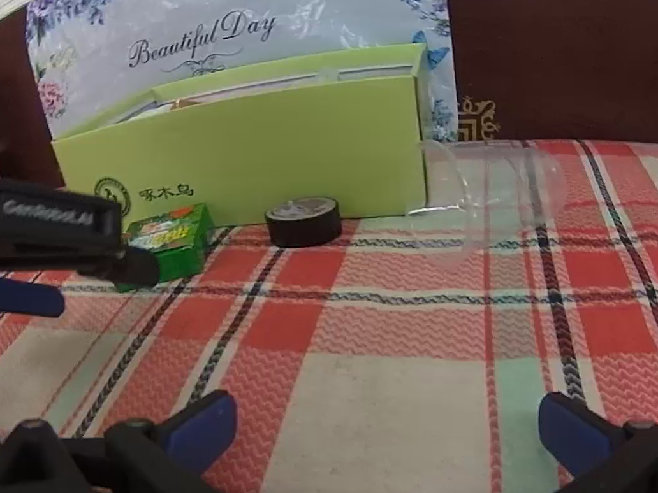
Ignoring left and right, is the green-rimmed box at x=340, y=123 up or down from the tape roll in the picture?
up
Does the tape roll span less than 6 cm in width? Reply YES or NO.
YES
